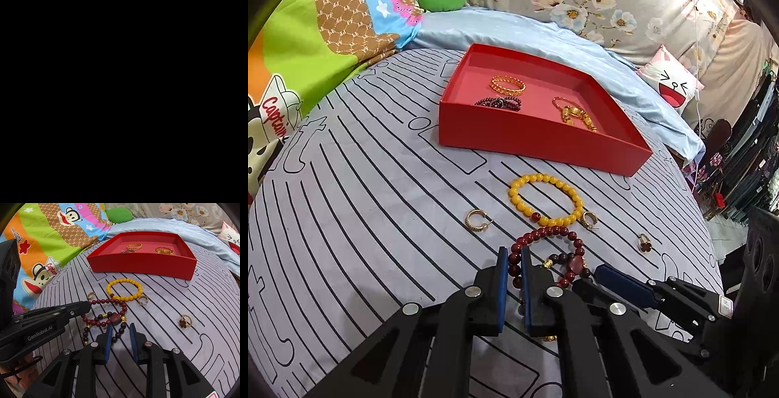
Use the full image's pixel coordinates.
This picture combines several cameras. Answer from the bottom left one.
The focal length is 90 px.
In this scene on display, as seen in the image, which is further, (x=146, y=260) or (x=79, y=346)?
(x=146, y=260)

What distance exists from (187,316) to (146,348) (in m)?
0.091

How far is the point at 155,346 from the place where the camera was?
0.070 m

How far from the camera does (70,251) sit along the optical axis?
361 mm

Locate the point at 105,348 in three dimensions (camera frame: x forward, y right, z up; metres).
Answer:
(0.075, -0.014, -0.040)

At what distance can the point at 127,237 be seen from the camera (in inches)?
12.53

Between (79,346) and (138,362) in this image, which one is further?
(79,346)

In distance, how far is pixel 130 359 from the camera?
0.101 meters

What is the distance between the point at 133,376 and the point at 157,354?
5.5 centimetres

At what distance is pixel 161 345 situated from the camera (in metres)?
0.102

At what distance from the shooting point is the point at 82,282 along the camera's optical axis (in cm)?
22.4

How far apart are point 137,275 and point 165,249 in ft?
0.557

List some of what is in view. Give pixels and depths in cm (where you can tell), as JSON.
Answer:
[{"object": "red stone", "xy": [115, 319], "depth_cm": 12.9}, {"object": "red clover", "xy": [184, 321], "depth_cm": 10.0}, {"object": "colourful cartoon blanket", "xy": [44, 248]}]

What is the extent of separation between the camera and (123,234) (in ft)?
1.022

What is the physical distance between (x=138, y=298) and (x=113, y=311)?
4.6 centimetres

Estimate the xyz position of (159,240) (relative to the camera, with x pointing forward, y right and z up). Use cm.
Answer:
(28.1, 15.2, 24.9)

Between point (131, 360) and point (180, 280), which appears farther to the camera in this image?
point (180, 280)

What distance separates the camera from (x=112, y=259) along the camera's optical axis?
0.177 m
